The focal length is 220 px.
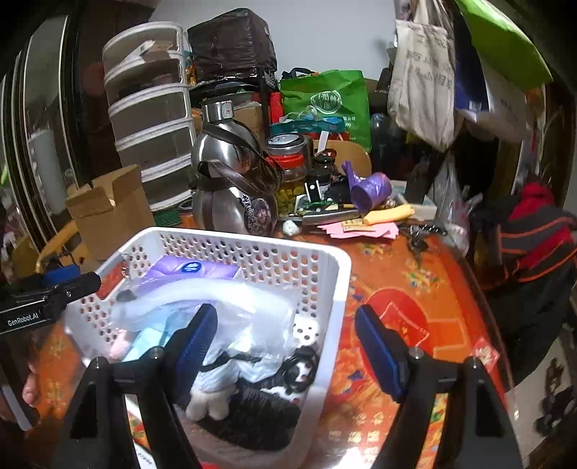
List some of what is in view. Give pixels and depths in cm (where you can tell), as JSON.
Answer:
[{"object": "clear plastic bag", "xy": [219, 305]}, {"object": "cardboard box", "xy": [108, 212], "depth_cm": 35.6}, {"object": "steel kettle", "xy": [230, 180], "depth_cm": 30.2}, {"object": "black-and-white plush toy", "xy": [252, 400], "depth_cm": 18.7}, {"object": "purple tissue pack", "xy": [190, 269], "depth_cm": 23.4}, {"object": "white perforated basket", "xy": [335, 274]}]

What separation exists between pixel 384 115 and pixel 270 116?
0.51m

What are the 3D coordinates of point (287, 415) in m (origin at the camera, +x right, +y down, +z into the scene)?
(0.002, 0.166, 0.175)

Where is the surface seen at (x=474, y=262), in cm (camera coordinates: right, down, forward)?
(65.5, 5.1, 56.2)

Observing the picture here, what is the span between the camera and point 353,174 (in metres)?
0.48

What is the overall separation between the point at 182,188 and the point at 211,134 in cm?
28.1

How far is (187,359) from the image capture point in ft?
0.25

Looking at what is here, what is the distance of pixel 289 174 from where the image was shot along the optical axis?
454 millimetres

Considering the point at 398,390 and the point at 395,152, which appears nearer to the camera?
the point at 398,390

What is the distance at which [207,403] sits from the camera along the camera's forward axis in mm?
152

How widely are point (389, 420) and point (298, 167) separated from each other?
1.552 ft

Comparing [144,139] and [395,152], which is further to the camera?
[395,152]

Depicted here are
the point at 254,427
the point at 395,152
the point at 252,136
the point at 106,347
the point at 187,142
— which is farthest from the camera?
the point at 395,152

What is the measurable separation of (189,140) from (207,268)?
17.21 inches

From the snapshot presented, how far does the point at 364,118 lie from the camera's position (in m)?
0.79

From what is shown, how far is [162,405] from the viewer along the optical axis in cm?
4.8

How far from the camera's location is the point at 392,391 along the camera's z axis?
0.06 meters

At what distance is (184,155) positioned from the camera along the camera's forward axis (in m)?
0.50
